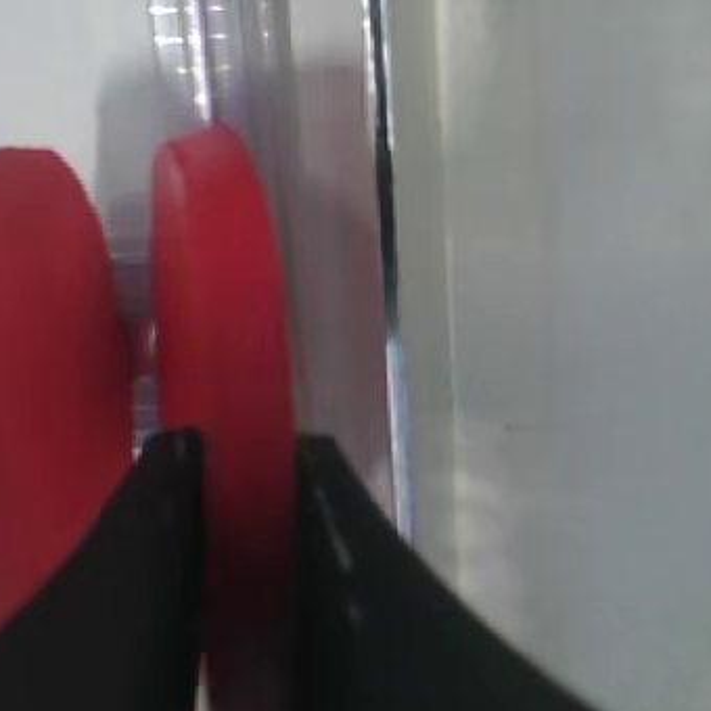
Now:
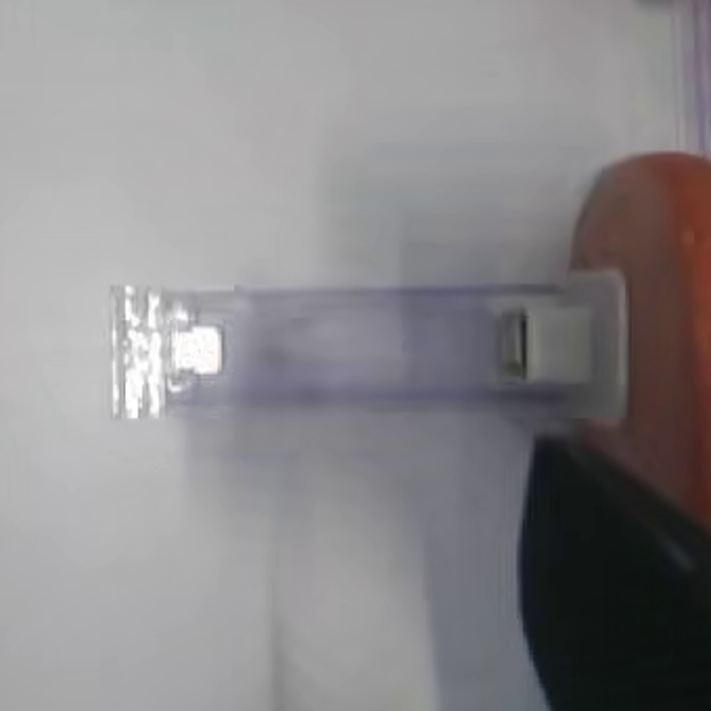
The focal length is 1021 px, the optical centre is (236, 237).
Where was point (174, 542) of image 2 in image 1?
out of view
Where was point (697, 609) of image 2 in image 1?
on the gripper
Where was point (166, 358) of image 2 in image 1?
out of view
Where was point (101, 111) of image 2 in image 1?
out of view
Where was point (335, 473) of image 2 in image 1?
out of view
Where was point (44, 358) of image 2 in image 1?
out of view
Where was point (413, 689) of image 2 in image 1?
out of view
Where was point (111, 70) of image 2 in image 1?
out of view
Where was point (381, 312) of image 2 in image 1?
out of view
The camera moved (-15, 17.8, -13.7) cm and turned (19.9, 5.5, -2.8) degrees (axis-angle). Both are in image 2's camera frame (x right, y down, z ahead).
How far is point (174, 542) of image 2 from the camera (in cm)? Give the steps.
Match in image 1: out of view, so can't triangulate
Depth ≈ 29.6 cm
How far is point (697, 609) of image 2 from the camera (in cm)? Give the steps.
Match in image 1: it moves with the camera, so can't triangulate
Depth ≈ 8.0 cm
